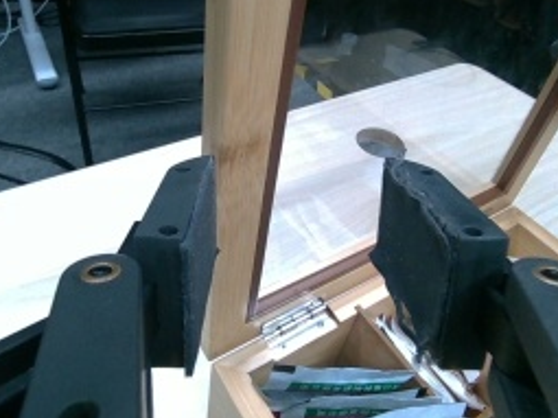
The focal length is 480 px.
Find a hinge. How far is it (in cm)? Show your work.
Location: (300, 324)
Opposite edges: (267, 341), (326, 311)
Apparent span = √((326 - 267)² + (341 - 311)²) = 66 px
Actual span ≈ 3.4 cm
Distance = focal length × actual span / apparent span = 480 × 3.4 / 66 = 24.7 cm
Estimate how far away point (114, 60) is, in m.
1.763
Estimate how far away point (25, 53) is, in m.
1.739
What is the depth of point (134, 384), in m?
0.051
